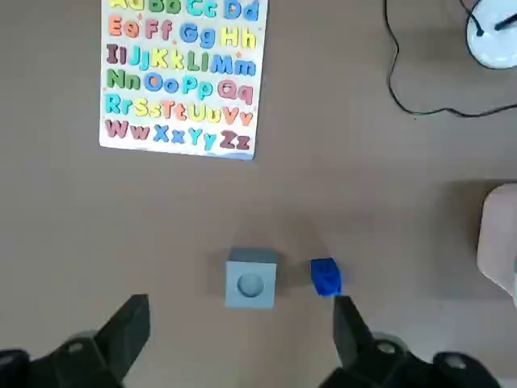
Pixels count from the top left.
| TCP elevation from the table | 47.3cm |
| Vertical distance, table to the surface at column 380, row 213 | 0.0cm |
